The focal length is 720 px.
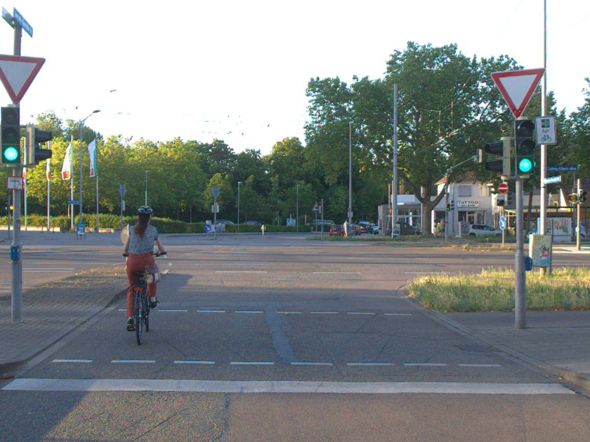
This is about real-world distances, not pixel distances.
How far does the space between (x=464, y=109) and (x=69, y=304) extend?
52.4 meters

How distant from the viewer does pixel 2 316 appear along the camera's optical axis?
37.8 ft

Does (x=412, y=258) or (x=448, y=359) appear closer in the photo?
(x=448, y=359)

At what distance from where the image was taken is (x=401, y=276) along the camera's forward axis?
2118cm

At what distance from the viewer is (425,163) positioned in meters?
61.5

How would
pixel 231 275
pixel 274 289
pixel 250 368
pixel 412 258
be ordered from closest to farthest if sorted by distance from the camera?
pixel 250 368
pixel 274 289
pixel 231 275
pixel 412 258

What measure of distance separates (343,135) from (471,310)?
52.2 metres

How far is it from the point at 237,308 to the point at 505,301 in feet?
17.0

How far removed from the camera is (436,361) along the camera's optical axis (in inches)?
343

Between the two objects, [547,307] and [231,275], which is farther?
[231,275]

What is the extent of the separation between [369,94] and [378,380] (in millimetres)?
57711

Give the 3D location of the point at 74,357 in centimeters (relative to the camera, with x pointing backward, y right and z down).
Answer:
(-845, -260, 154)

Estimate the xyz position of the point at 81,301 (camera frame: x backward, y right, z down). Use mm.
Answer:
(-13425, -4008, 1436)

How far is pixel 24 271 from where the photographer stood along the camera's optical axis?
21.4 metres

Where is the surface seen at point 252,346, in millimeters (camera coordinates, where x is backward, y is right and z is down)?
(-9470, -564, 1572)

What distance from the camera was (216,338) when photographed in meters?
10.00

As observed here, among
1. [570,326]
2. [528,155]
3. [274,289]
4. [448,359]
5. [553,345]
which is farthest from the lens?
[528,155]

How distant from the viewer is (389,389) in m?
7.10

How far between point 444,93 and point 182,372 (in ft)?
189

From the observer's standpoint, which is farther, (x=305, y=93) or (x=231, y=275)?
(x=305, y=93)

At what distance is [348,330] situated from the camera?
36.4 ft

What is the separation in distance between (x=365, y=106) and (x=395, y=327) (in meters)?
51.7

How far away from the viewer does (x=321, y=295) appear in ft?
51.7
